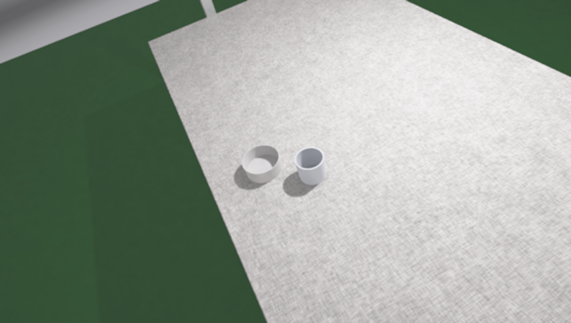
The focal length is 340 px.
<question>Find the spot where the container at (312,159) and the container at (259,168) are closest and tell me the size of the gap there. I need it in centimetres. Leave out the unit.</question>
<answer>5.6</answer>
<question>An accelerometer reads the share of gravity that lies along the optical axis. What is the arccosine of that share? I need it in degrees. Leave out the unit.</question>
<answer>43</answer>
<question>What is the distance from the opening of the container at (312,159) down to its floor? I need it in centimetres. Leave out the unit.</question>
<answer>6.9</answer>
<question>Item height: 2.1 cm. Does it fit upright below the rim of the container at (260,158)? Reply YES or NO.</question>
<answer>YES.</answer>
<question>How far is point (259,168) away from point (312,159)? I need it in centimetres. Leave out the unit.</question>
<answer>16.3</answer>
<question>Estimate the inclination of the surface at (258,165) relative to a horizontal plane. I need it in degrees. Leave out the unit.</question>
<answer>0</answer>
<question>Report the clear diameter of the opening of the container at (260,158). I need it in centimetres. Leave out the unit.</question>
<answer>10.8</answer>
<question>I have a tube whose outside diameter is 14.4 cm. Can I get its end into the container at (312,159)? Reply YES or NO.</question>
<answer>NO.</answer>
